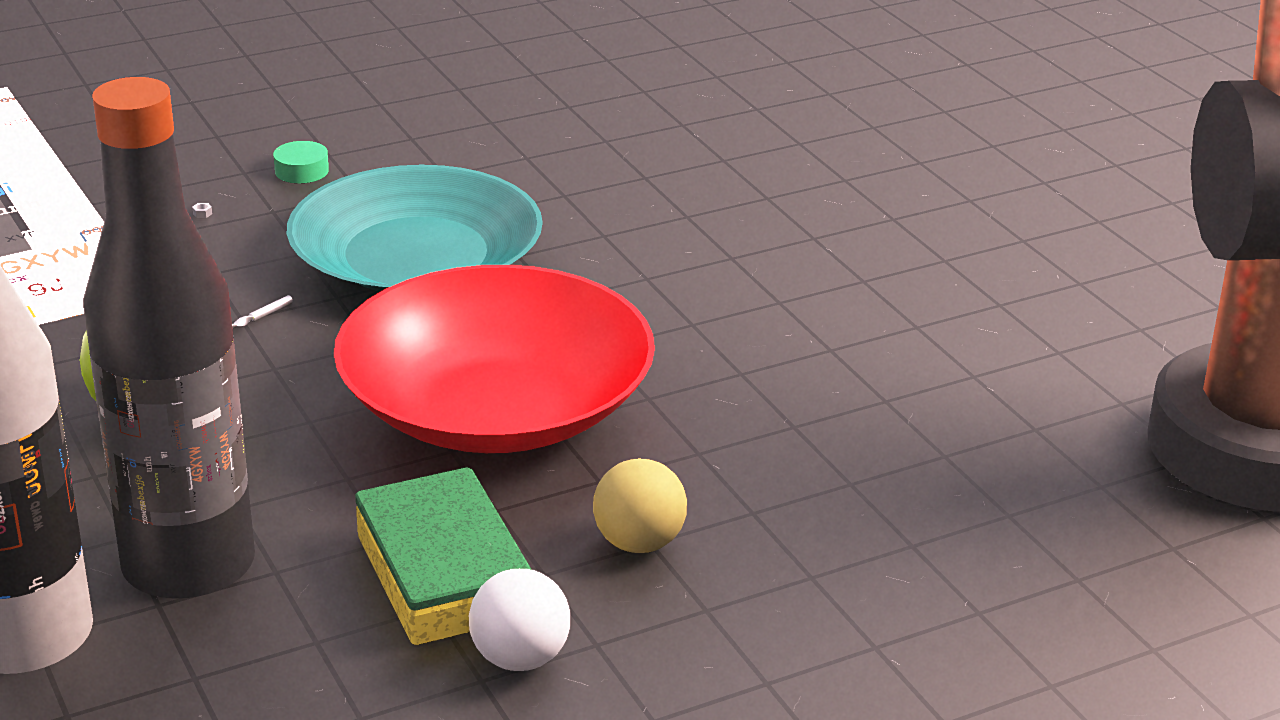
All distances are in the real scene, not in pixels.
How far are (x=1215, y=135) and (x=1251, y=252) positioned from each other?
5.8 cm

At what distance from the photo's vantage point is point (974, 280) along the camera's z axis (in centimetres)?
119.3

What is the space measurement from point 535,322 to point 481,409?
71 mm

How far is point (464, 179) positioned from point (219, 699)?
1.436ft

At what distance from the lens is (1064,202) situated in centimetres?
127.3

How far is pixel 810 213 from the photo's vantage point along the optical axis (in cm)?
125.6

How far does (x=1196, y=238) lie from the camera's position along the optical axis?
1.238 meters

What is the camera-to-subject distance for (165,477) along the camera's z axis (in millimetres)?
911

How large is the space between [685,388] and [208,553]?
0.897ft

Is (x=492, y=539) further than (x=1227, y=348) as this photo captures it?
No

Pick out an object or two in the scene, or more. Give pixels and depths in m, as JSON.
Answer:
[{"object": "ball", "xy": [640, 505], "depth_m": 0.953}, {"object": "bowl", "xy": [494, 356], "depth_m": 1.111}]

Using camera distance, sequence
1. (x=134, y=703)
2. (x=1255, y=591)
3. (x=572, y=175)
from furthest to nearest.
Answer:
(x=572, y=175) > (x=1255, y=591) > (x=134, y=703)

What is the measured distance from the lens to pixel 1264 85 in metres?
0.948

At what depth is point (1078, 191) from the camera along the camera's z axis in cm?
128.5

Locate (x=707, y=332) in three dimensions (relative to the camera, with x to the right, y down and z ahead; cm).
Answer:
(3.6, -1.5, 114.2)

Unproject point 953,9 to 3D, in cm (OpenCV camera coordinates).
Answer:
(22.2, -24.8, 151.4)

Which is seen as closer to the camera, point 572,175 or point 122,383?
point 122,383

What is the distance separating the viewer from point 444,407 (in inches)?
42.14
